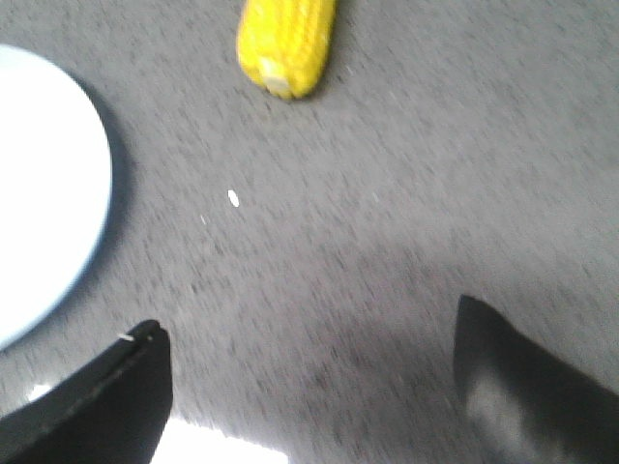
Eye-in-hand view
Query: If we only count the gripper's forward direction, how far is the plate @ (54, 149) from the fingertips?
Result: It's 0.186m.
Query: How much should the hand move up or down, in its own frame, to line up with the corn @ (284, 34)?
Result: It's 0.075m up.
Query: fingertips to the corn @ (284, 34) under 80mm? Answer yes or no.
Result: no
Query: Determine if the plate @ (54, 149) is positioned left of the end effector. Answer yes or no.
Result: yes
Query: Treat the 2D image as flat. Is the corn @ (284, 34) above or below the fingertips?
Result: In the 2D image, the corn @ (284, 34) is above the fingertips.
